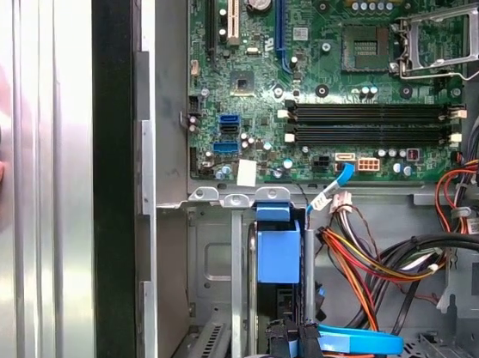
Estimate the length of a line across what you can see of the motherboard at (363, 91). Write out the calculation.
Actual size ≈ 24.5 cm
Edge pixels: (188, 91), (463, 91)
Size in the image = 463 - 188 = 275 px
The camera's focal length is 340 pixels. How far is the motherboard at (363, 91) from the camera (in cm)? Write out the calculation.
Distance = focal length × actual size / size in the image = 340 × 24.5 / 275 = 30.3 cm
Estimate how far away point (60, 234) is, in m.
0.34
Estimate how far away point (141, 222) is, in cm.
16.1
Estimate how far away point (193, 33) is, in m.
0.31
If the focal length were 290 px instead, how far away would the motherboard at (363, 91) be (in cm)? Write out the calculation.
Distance = focal length × actual size / size in the image = 290 × 24.5 / 275 = 25.8 cm
